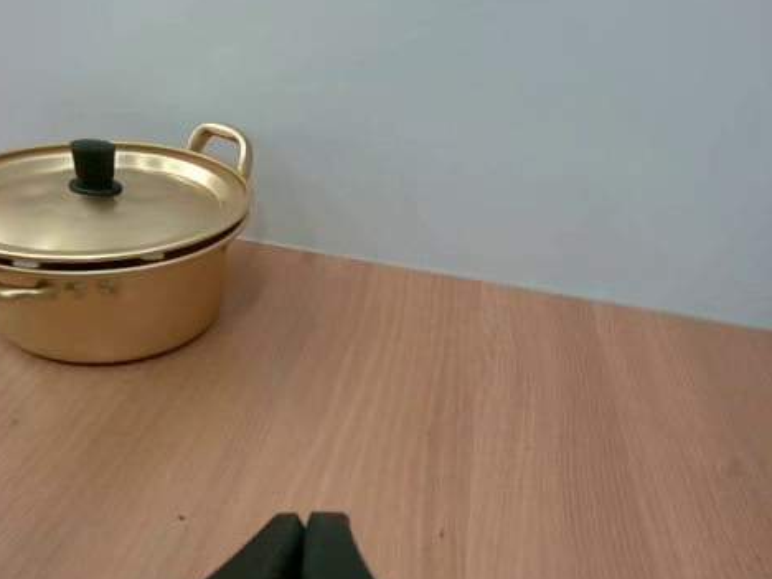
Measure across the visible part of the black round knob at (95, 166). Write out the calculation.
True size ~ 2.9 cm
Edges: (95, 139), (95, 195)
Size in the image = 195 - 139 = 56 px
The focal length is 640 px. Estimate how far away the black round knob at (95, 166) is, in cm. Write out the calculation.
Depth = focal length * true size / size in the image = 640 * 2.9 / 56 = 33.1 cm
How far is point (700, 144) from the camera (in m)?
0.41
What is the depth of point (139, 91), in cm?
44.5
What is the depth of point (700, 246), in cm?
44.9
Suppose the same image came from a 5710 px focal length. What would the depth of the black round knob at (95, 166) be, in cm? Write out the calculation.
Depth = focal length * true size / size in the image = 5710 * 2.9 / 56 = 295.7 cm
